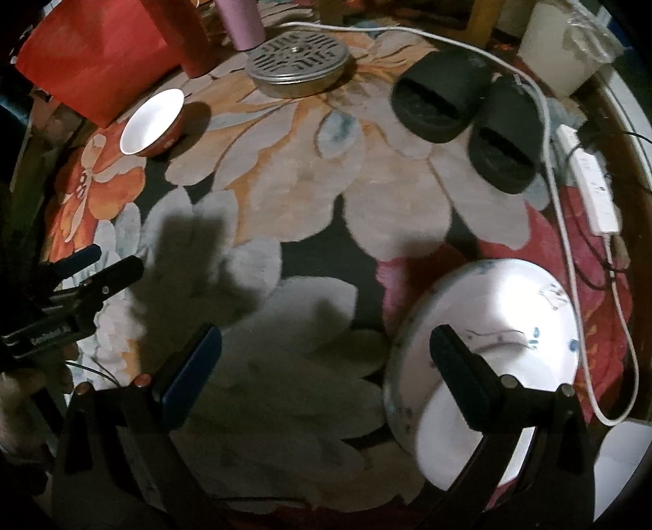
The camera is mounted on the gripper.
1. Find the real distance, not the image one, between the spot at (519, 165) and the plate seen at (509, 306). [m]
0.175
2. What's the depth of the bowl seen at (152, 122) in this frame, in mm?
262
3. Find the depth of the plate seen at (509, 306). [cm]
16.9
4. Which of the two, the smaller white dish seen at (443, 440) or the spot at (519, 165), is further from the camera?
spot at (519, 165)
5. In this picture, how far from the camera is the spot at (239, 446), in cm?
19.4
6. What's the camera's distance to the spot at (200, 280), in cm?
23.2
